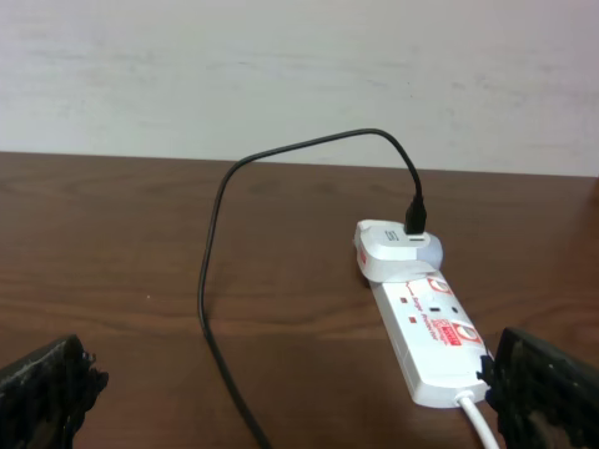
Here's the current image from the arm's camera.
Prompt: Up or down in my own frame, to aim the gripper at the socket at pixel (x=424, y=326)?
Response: down

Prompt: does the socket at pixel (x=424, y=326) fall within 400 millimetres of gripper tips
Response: yes

